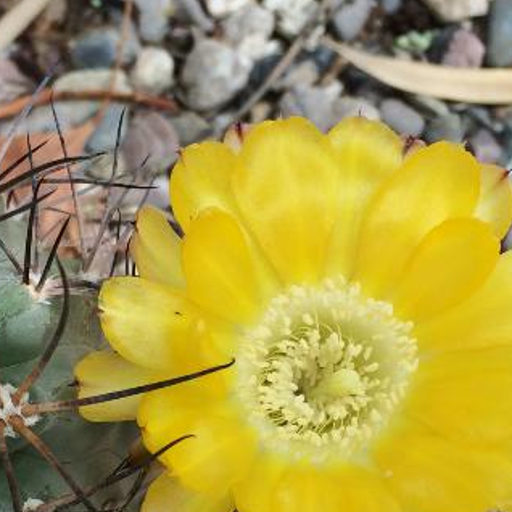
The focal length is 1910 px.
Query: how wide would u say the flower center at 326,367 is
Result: 1.0 inches.
